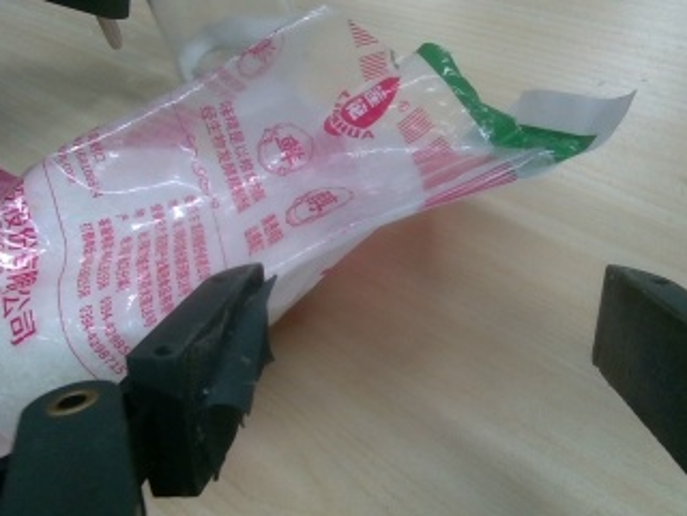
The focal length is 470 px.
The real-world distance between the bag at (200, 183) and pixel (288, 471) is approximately 3.7 inches.
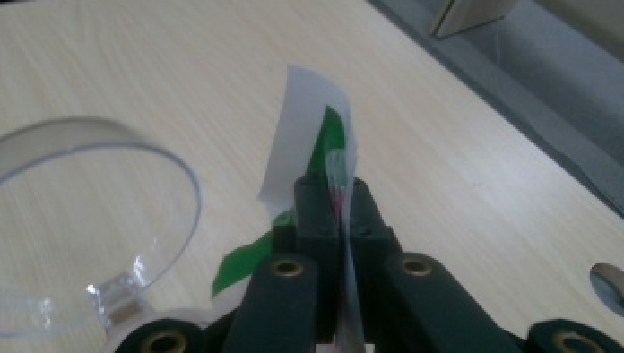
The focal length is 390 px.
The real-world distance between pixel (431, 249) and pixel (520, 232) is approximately 3.8 inches.
